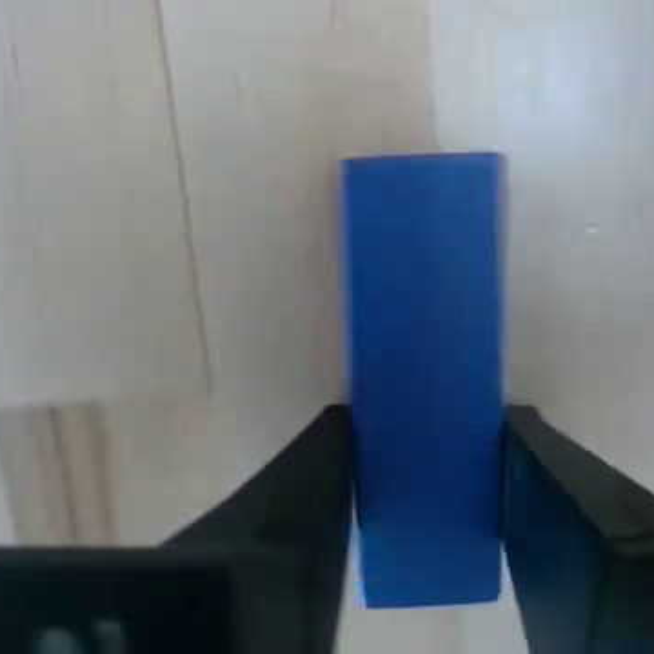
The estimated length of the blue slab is 7 cm.
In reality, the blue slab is 2 cm wide.
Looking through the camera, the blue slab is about 9 cm away.
